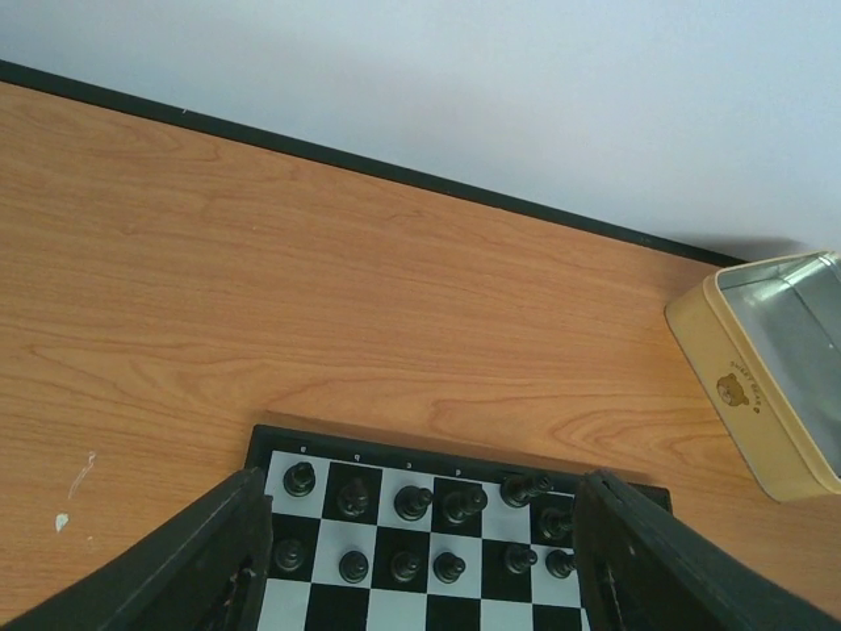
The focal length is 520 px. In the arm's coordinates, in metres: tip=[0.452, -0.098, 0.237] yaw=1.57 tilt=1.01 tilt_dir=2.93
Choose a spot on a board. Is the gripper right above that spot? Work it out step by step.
Board: at (310, 597)
Where the gripper would land: (301, 581)
Offset right in the picture ≈ 0.006 m
Offset up in the picture ≈ -0.007 m
Picture right, in the arm's axes = (cos(yaw), sin(yaw)) = (cos(1.57), sin(1.57)) = (0.001, 1.000)
Picture up, in the arm's axes = (-sin(yaw), cos(yaw)) = (-1.000, 0.001)
Move = offset right · picture right + offset up · picture up = 0.006 · (0.001, 1.000) + (-0.007) · (-1.000, 0.001) = (0.007, 0.006) m
New position = tip + move = (0.452, -0.098) + (0.007, 0.006) = (0.459, -0.092) m
Distance to move = √(0.007² + 0.006²) = 0.009 m
Lined up (within 0.02 m)? 0.009 < 0.02, so yes
